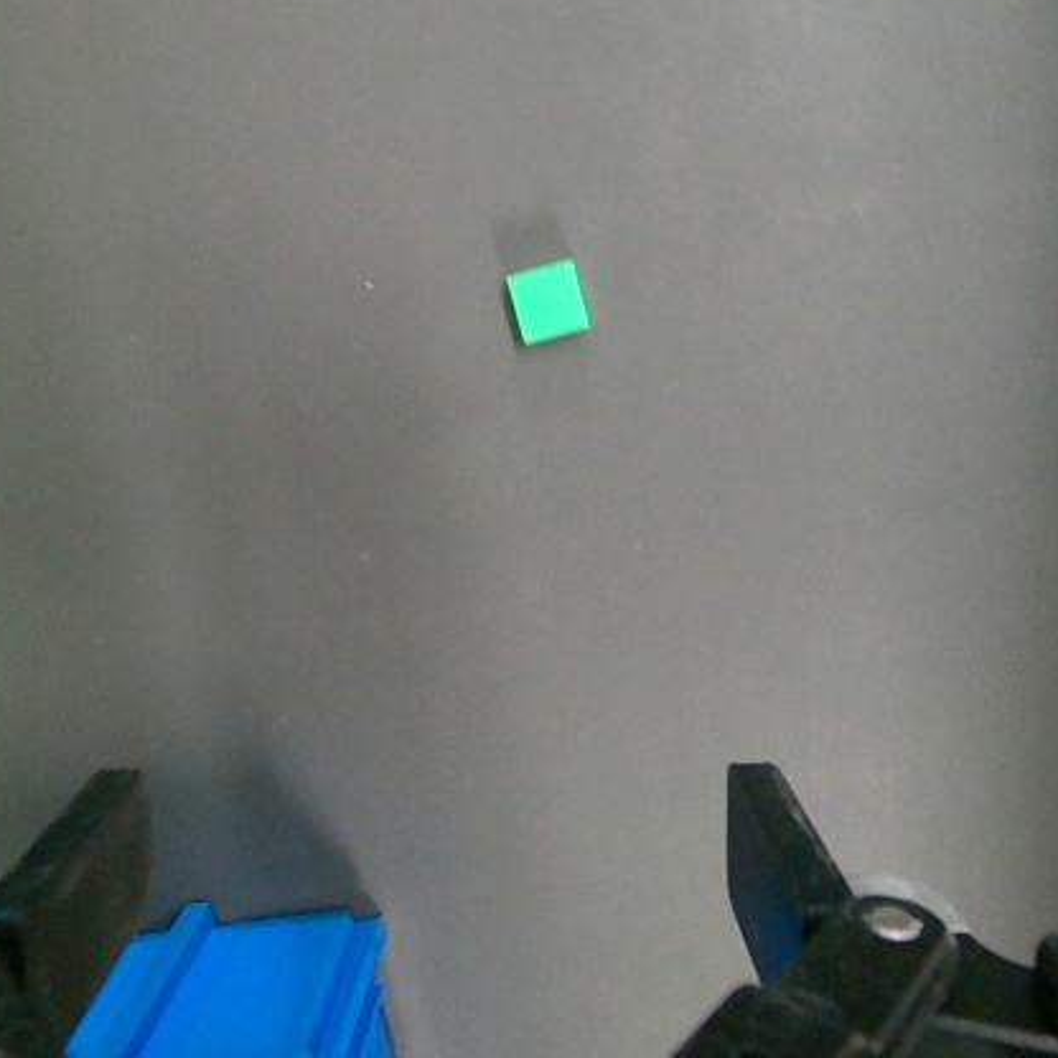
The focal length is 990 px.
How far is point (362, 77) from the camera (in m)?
0.53
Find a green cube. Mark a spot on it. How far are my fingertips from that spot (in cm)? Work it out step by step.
Where the fingertips would meet: at (441, 831), depth ≈ 16.4 cm
Green cube: at (550, 301), depth ≈ 51.6 cm
Ahead = object depth - fingertip depth = 51.6 - 16.4 = 35.2 cm
Right of the fingertips ≈ 3.5 cm
Down from the fingertips ≈ -14.4 cm
Distance = √(ahead² + right² + down²) = √(35.2² + 3.5² + (-14.4)²) = 38.2 cm
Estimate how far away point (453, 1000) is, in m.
0.66
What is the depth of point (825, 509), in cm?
55.9
